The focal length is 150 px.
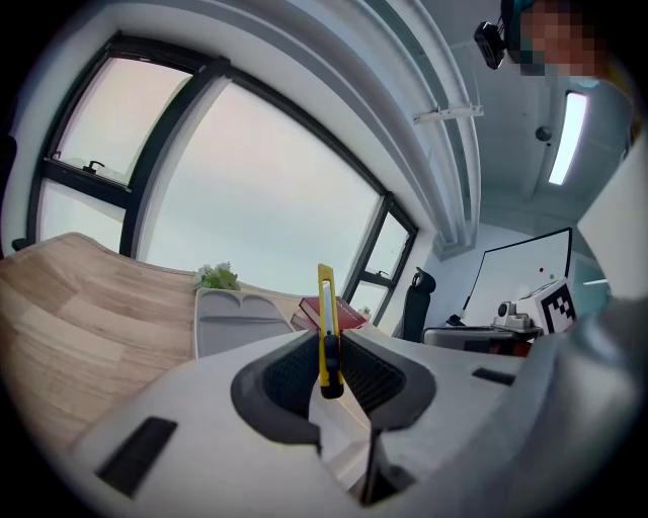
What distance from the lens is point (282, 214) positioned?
0.942 m

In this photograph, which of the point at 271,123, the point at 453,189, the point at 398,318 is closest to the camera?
the point at 271,123

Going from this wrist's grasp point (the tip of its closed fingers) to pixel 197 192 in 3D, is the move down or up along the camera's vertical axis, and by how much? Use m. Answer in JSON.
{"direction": "up", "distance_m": 0.394}

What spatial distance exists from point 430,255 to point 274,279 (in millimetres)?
2034

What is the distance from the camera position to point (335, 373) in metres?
0.105

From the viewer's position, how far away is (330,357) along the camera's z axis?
0.348ft

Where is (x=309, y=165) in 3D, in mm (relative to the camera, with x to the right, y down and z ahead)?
(-113, -622, 935)

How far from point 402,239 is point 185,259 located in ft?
7.202

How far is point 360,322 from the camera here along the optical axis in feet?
1.803

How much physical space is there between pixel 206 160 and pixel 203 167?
4.1 centimetres

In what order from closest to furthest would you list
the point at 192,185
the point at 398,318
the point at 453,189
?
1. the point at 192,185
2. the point at 453,189
3. the point at 398,318

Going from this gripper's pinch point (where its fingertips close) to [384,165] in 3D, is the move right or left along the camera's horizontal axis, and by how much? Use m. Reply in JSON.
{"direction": "right", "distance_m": 0.434}

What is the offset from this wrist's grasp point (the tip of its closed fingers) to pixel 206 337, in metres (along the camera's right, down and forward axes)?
(-0.198, 0.074, 0.079)

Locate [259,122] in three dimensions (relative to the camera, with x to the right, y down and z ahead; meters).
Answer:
(-0.384, -0.782, 0.672)

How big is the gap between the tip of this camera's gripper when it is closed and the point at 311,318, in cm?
37.5

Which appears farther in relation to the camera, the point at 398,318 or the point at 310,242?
the point at 398,318

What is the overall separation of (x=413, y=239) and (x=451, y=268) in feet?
3.580

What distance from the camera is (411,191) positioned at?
119.0 cm

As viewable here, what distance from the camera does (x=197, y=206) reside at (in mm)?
647

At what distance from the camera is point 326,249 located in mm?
1231

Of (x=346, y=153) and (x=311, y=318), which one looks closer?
(x=311, y=318)

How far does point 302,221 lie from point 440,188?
4.590ft

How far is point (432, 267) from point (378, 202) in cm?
157.5

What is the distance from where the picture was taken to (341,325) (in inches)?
17.96

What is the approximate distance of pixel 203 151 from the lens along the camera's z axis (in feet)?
1.864

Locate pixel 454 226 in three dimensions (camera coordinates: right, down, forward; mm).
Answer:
(1827, -448, 1783)

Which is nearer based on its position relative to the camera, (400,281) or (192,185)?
(192,185)
